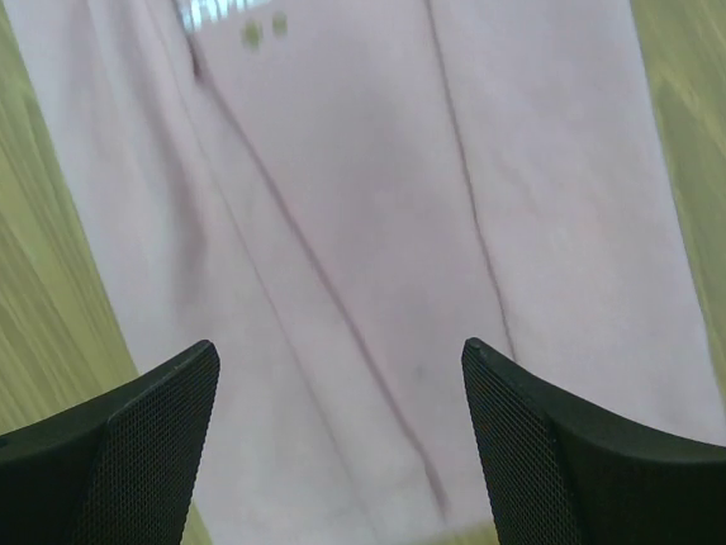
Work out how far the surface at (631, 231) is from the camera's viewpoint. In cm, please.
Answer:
24.1
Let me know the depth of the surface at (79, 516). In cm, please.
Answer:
7.6
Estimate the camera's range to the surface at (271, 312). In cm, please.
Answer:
25.7
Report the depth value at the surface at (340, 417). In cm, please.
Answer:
26.1
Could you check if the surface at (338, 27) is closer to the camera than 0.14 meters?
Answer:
No
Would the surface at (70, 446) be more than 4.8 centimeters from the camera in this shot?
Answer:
Yes
